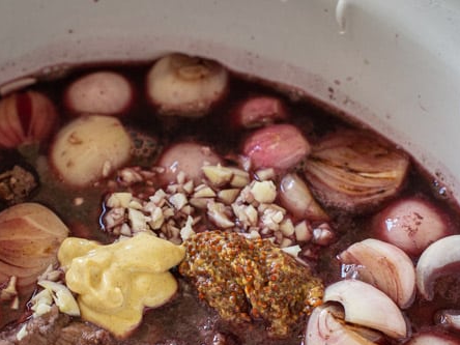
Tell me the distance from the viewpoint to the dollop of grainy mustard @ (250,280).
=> Estimated at 20.6 inches.
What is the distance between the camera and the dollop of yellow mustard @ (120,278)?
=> I'd say 20.5 inches.
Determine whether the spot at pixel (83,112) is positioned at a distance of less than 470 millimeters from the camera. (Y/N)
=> N
